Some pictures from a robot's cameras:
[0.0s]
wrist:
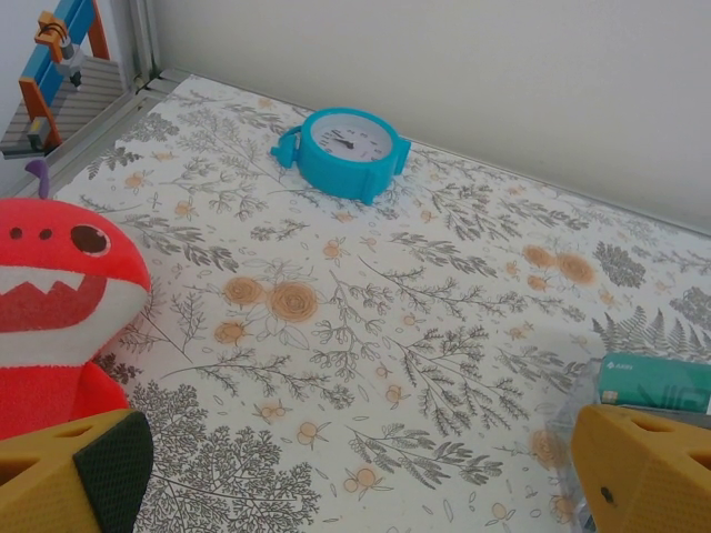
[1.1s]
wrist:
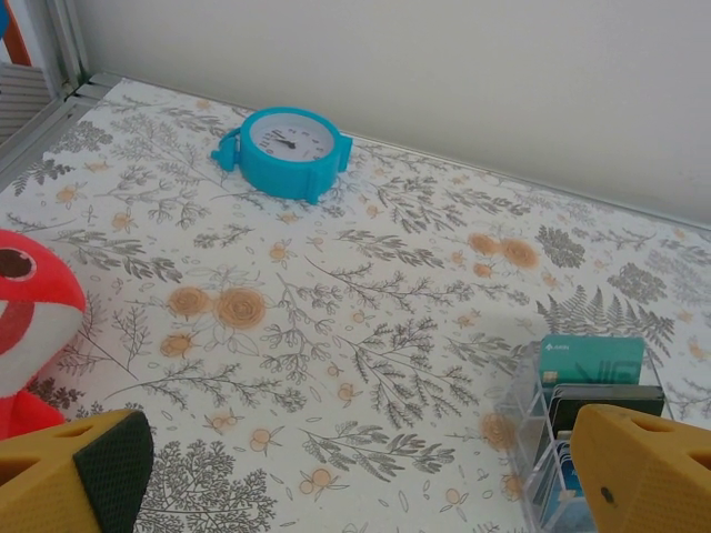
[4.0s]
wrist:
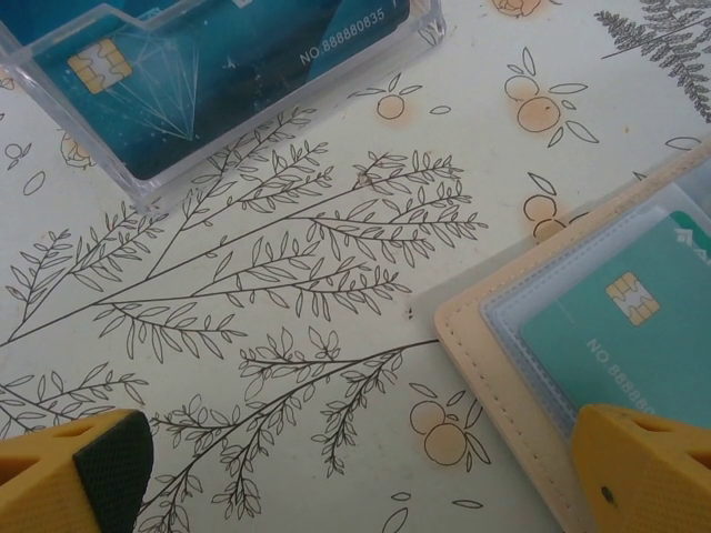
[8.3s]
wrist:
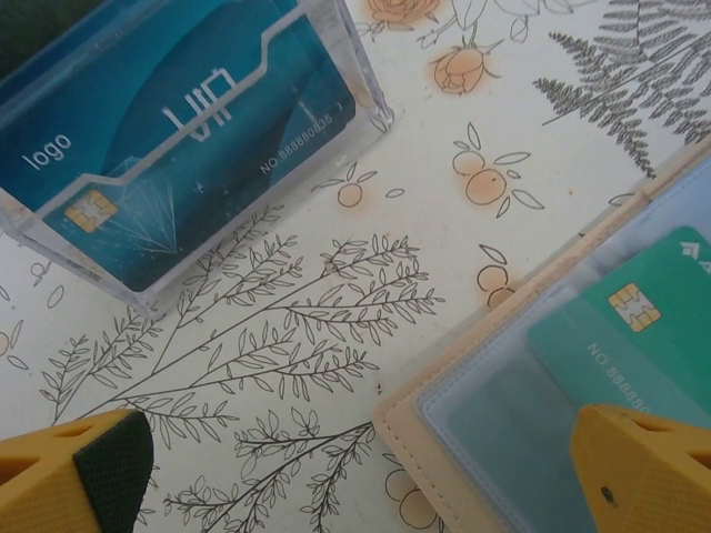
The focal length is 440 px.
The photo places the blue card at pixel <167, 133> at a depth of 0.119 metres.
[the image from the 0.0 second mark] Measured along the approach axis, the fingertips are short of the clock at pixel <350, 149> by 0.394 metres.
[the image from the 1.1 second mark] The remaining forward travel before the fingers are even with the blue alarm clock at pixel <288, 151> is 0.384 metres.
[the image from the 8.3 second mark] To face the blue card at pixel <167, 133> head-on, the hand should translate 0.053 metres left and 0.054 metres up.
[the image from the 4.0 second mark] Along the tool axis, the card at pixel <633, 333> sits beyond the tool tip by 0.017 metres.
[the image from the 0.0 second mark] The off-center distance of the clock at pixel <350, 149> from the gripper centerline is 0.007 metres left.
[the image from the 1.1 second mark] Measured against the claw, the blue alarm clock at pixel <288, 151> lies left.
